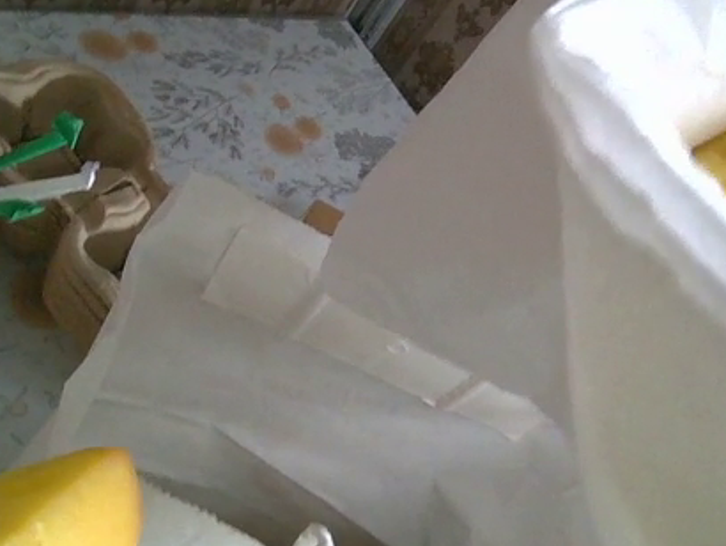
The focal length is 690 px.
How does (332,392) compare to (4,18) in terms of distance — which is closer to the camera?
(332,392)

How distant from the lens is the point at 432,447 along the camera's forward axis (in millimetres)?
330

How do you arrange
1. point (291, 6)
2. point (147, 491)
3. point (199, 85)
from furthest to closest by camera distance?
point (291, 6) → point (199, 85) → point (147, 491)

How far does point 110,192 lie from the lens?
0.428 meters

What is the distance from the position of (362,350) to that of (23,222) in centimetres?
25.0

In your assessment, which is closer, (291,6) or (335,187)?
(335,187)

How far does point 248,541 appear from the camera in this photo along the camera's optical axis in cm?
17.8

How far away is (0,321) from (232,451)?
18.9cm

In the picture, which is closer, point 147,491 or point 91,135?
point 147,491

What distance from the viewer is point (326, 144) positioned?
0.709 meters

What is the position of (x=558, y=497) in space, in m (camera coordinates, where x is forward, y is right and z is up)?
(0.292, 0.083, -0.094)

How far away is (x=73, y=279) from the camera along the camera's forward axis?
399 millimetres

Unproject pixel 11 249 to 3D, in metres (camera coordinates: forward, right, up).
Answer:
(0.479, -0.234, 0.017)

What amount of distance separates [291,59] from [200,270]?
557 millimetres

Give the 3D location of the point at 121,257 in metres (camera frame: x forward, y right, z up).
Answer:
(0.448, -0.152, 0.010)

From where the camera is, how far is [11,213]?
31.0 cm

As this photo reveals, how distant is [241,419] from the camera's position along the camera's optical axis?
34.8 centimetres

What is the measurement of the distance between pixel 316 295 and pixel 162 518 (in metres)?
0.107

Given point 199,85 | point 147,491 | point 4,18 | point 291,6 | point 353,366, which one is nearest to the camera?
point 147,491

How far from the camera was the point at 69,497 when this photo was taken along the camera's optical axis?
0.083 m

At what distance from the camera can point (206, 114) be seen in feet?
2.117

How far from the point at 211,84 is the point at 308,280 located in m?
0.470

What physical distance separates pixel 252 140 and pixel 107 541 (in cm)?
59.1
